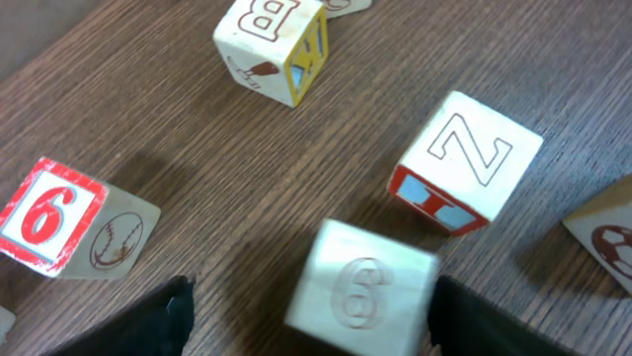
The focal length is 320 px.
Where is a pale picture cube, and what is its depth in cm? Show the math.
Position in the image: (77, 225)
Edges: (52, 276), (95, 180)
Apparent size = √((95 - 52)² + (276 - 180)²) = 105 px
Physical size ≈ 2.9 cm
Depth = focal length · physical size / apparent size = 320 · 2.9 / 105 = 8.8 cm
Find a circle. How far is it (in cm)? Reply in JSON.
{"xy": [119, 235], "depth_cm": 10.8}
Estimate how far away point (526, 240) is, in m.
0.110
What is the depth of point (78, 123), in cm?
14.4
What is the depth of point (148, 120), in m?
0.141
